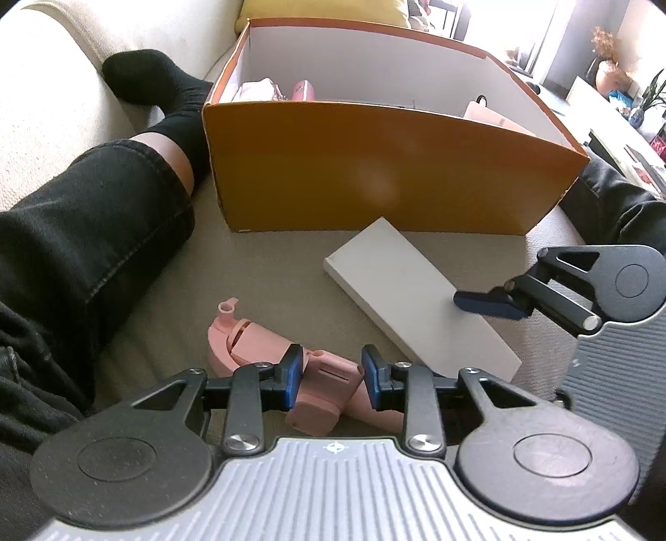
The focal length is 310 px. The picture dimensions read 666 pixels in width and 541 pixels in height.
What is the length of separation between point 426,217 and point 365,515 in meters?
0.240

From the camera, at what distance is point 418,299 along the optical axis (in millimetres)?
211

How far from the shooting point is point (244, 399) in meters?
0.082

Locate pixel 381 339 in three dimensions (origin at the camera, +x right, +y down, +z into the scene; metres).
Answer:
(0.036, 0.040, 0.215)

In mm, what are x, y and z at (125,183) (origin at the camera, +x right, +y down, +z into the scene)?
(-128, -62, 163)

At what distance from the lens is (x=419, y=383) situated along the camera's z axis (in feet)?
0.300

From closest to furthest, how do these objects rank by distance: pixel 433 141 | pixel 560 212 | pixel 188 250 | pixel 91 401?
pixel 91 401
pixel 433 141
pixel 188 250
pixel 560 212

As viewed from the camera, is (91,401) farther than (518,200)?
No

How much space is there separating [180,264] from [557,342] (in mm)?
327

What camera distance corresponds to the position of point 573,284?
0.119 m

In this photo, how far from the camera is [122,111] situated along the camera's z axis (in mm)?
284

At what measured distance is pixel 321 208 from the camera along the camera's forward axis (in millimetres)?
233

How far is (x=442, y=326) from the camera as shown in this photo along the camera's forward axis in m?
0.205

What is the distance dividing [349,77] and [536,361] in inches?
14.44

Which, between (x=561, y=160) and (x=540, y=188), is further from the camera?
(x=540, y=188)

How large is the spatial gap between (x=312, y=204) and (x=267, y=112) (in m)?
0.084

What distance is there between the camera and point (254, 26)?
25.5 cm
